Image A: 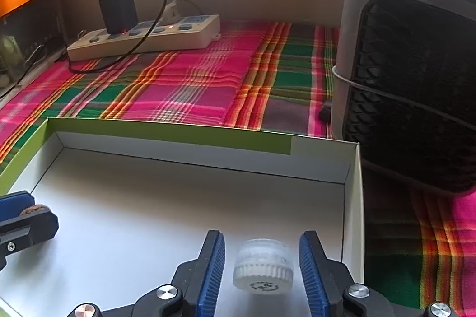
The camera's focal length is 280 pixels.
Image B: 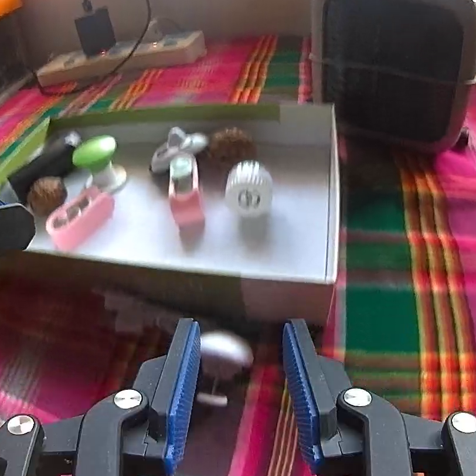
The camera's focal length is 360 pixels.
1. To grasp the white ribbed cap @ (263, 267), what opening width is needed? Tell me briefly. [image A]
A grasp on the white ribbed cap @ (263, 267) requires a jaw opening of about 25 mm.
